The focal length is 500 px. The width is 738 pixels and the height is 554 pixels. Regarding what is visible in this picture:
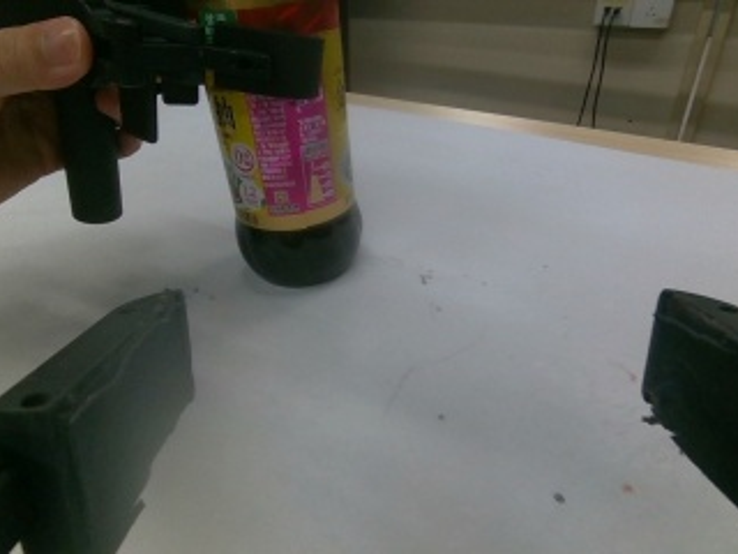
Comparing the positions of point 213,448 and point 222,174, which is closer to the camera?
point 213,448

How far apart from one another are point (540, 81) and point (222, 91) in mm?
1455

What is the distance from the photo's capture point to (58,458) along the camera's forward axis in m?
0.058

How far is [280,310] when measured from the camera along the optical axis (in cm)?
24.4

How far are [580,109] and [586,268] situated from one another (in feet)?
4.474

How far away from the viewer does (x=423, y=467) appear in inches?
6.64

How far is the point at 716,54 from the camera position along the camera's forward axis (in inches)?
47.57

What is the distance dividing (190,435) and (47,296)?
0.461 feet

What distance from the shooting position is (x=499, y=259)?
271 millimetres

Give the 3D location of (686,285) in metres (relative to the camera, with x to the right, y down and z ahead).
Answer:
(0.156, 0.004, 0.244)

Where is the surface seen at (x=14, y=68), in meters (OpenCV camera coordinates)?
(-0.115, -0.068, 0.163)

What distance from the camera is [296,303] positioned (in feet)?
0.815

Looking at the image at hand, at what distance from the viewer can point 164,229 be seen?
32.1 cm

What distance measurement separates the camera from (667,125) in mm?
1350

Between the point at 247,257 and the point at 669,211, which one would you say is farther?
the point at 669,211

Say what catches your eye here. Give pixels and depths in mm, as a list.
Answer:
- bottle (287, 174): 216 mm

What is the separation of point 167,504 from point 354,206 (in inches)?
6.01

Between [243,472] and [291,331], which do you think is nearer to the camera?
[243,472]
